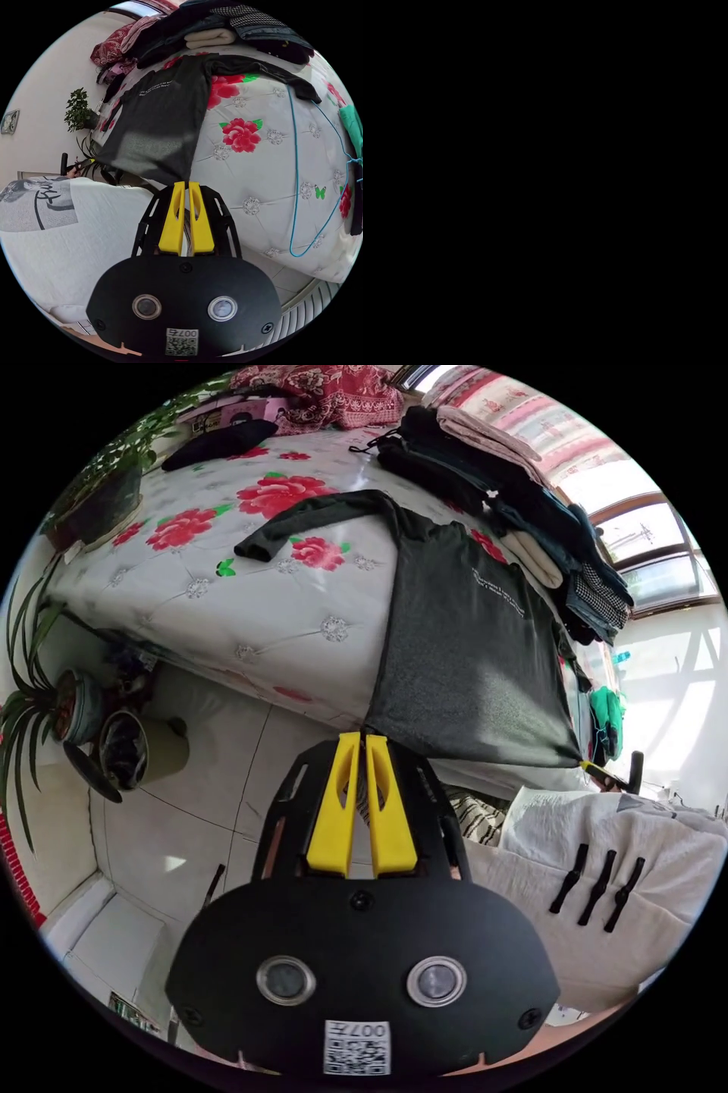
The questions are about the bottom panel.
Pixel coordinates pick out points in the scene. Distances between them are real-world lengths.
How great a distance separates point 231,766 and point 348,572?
40.43 inches

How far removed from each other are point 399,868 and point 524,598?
0.729m

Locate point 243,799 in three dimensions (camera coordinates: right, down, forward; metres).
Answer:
(-0.634, 0.333, 0.962)

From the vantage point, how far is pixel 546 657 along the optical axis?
0.439 metres

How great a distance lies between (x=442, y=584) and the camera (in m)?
0.320

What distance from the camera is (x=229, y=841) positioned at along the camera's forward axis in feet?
2.991

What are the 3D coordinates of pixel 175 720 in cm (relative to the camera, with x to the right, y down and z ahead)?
(-98.9, -7.5, 83.5)

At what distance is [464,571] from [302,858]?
542mm

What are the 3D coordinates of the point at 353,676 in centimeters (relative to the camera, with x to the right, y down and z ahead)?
(-1.6, -7.6, 27.3)

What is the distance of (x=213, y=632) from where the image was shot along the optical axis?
219mm

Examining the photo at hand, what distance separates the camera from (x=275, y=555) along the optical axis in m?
0.223

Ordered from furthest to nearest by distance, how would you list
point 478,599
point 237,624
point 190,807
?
point 190,807
point 478,599
point 237,624

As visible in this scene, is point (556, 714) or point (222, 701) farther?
point (222, 701)

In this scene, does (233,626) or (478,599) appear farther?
(478,599)

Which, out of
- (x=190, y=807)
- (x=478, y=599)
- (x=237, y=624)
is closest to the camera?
(x=237, y=624)

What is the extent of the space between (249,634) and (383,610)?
186 mm

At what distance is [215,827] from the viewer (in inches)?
35.13

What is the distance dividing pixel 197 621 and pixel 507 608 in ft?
2.012

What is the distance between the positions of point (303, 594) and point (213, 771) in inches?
40.89

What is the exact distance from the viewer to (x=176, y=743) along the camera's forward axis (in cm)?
74.2

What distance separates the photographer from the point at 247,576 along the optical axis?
8.40 inches

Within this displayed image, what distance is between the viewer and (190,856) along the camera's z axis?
80.1cm

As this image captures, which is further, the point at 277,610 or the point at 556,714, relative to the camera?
the point at 556,714
